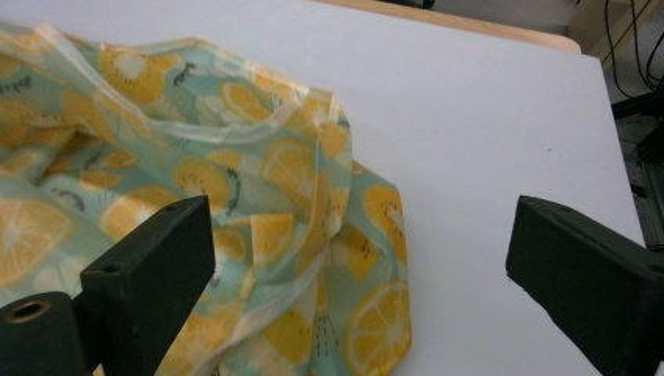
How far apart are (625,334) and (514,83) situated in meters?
0.312

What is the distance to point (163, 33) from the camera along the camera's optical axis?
14.45 inches

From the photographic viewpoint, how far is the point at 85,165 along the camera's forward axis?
0.808ft

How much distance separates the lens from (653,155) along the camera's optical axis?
1.075 m

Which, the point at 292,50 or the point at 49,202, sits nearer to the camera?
the point at 49,202

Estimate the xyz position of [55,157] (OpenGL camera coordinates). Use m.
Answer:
(-0.197, 0.021, -0.241)

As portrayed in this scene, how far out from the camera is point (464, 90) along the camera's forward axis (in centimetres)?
31.4

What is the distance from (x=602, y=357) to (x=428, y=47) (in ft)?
1.135

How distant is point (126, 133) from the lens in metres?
0.208

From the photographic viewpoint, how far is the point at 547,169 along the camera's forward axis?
0.256 metres

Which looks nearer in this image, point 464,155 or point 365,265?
point 365,265

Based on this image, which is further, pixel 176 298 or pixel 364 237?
pixel 364 237

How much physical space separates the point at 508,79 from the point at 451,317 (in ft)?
0.810

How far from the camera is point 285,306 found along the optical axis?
0.402 feet

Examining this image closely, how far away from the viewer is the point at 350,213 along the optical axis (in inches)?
6.62

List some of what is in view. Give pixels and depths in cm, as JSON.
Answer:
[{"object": "lemon-print cloth", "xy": [235, 195], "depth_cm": 19.4}]

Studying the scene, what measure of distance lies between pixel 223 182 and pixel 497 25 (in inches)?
16.42

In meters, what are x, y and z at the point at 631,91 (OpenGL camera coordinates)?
(1.090, 0.348, -1.227)
